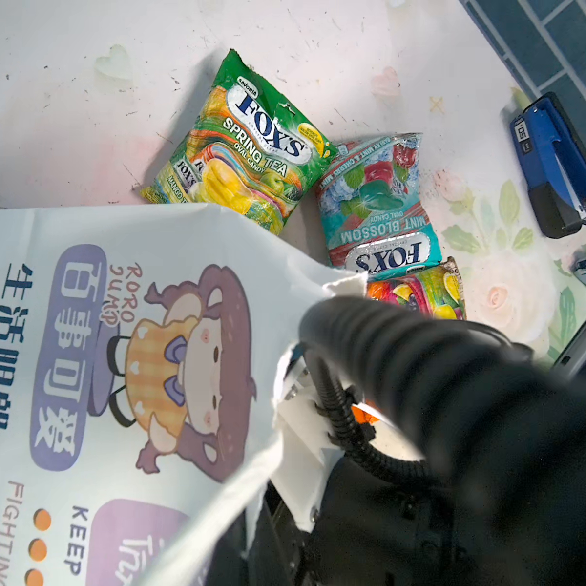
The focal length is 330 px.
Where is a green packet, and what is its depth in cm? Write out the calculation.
Location: (244, 147)
Edge pixels: (193, 126), (302, 195)
Span in the image = sqrt((302 - 193)^2 + (195 - 126)^2) = 129 px
Actual span ≈ 11.3 cm
Depth = focal length * actual span / span in the image = 330 * 11.3 / 129 = 28.9 cm
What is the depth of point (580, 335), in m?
0.413
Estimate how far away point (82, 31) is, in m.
0.309
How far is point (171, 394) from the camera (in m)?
0.121
